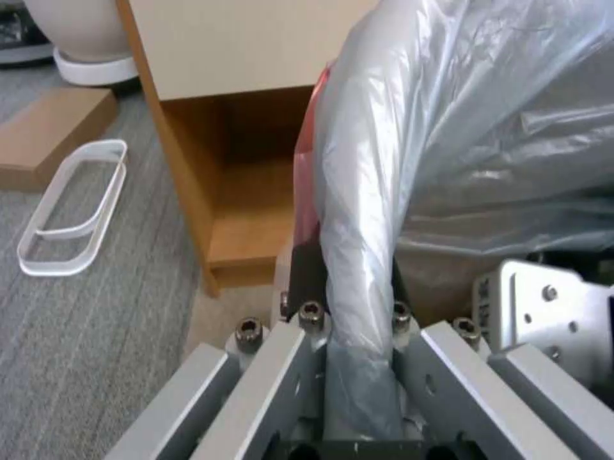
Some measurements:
| far object the point at column 135, row 303 vs the point at column 50, row 59 | The point at column 50, row 59. |
| nearest to cam (the point at column 42, row 68|the point at column 98, row 218) | The point at column 98, row 218. |
| distance camera to the point at column 84, row 352 | 49.7 cm. |
| camera range to the point at column 173, row 323 | 51.8 cm. |
| the point at column 238, row 305–the point at column 42, row 68 distance | 113.0 cm. |
| point-to-point distance the point at column 84, row 352–the point at column 50, row 59 | 102.1 cm. |
| the point at column 173, row 323 ↔ the point at column 98, row 218 distance | 29.1 cm. |
| the point at column 238, row 305 depth from viewpoint | 52.9 cm. |
